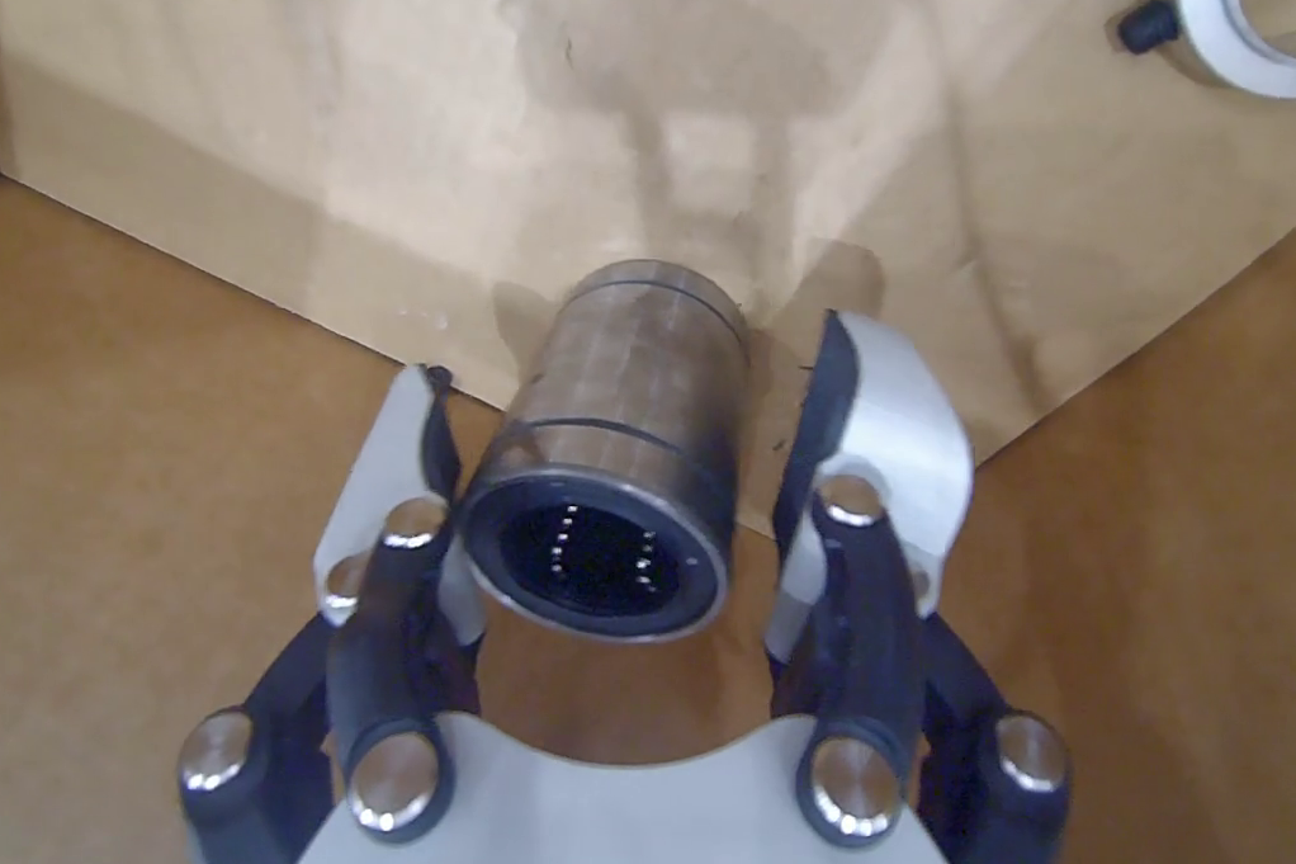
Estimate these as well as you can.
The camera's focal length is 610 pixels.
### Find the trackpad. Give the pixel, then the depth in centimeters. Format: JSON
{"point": null, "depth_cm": null}

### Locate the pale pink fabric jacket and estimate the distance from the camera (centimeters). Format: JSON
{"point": null, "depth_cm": null}

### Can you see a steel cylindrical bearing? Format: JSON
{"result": true}

